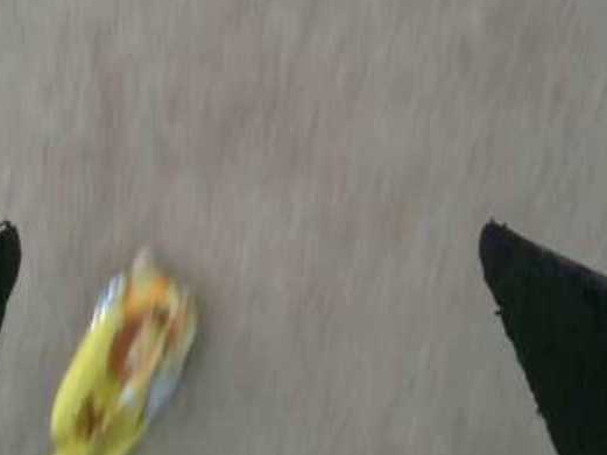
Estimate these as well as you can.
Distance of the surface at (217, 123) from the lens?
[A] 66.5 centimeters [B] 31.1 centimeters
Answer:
B
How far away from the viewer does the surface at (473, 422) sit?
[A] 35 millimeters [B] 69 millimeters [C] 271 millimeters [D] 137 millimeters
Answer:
C
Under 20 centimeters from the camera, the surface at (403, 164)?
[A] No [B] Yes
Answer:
A
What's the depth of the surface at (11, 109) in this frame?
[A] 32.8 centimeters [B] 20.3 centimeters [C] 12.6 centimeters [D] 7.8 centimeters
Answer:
A
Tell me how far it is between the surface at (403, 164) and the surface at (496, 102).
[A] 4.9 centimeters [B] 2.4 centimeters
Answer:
A
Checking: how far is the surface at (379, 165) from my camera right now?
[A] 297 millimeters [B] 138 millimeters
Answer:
A
